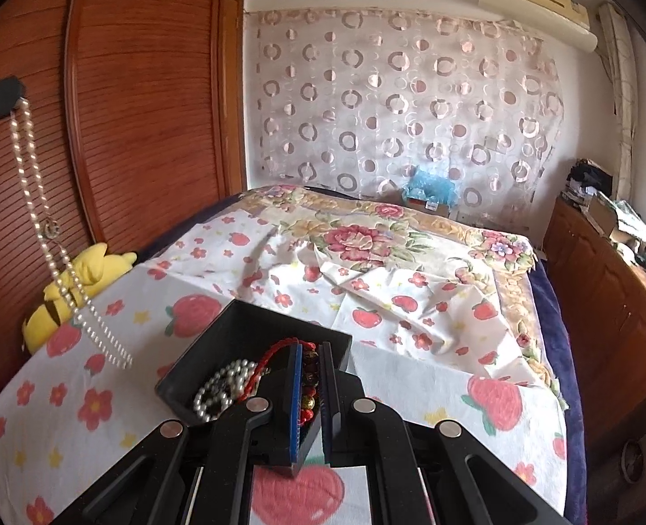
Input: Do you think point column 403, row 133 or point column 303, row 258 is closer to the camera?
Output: Point column 303, row 258.
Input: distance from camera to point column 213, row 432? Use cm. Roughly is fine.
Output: 6 centimeters.
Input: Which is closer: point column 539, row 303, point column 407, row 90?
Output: Point column 539, row 303.
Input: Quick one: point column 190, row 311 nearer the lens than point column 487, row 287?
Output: Yes.
